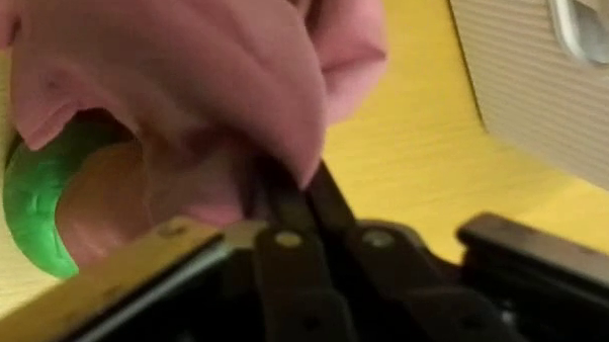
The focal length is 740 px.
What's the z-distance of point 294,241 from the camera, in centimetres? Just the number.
12.9
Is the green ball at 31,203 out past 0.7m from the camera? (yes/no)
no
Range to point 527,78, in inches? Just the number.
17.1
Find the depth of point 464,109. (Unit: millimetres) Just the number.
487
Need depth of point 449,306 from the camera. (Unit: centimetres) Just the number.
10.7
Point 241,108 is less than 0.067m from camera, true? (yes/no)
no
